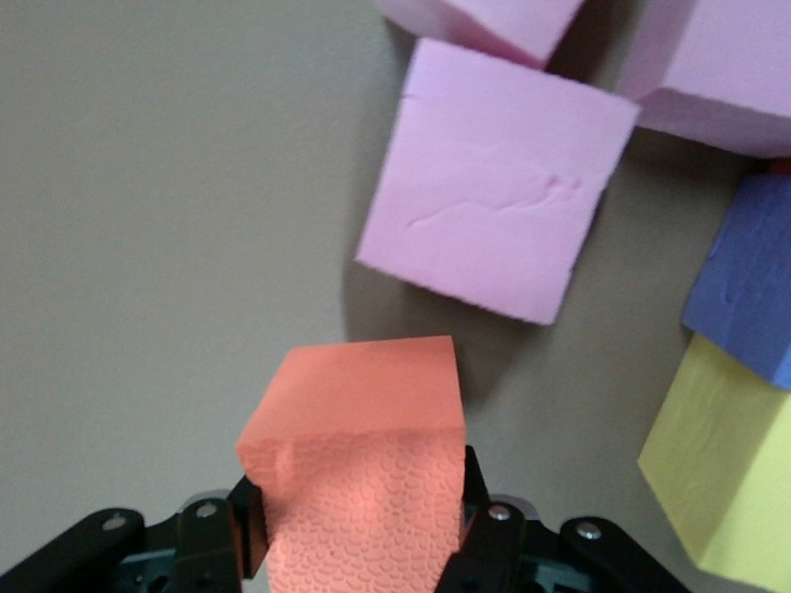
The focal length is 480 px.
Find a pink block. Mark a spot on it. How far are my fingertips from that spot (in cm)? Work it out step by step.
Where the fingertips would meet: pixel (369, 482), depth ≈ 16.4 cm
Pink block: pixel (494, 198), depth ≈ 13.1 cm
Forward = object depth - fingertip depth = 13.1 - 16.4 = -3.3 cm
Right of the fingertips ≈ 3.6 cm
Down from the fingertips ≈ -9.1 cm
Distance = √(forward² + right² + down²) = √((-3.3)² + 3.6² + (-9.1)²) = 10.3 cm
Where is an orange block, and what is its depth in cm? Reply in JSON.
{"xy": [356, 426], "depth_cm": 12.0}
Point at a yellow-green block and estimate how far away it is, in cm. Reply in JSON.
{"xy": [723, 476], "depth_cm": 14.7}
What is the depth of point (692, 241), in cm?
17.9
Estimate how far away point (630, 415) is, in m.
0.198
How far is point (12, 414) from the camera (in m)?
0.250
